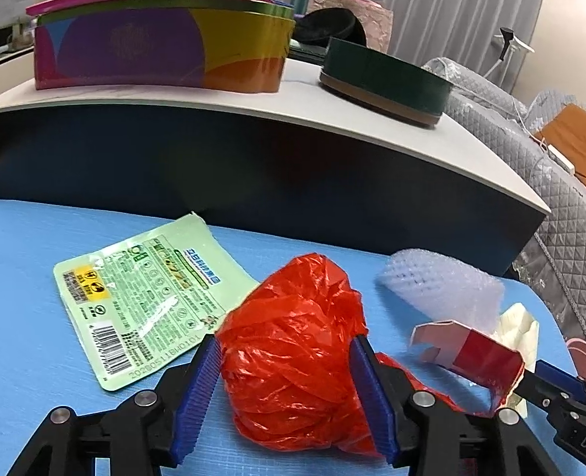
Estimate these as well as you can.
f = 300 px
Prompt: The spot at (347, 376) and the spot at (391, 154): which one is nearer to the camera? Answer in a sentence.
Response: The spot at (347, 376) is in front.

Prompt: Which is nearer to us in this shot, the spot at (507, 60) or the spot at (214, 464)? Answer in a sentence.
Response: Pretty sure it's the spot at (214, 464).

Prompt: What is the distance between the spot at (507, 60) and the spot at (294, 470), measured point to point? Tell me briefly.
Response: 242.4 centimetres or so.

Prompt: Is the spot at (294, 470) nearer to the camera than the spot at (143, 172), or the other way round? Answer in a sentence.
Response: The spot at (294, 470) is the nearer one.

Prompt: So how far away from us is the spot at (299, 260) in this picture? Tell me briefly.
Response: Roughly 13.3 centimetres.

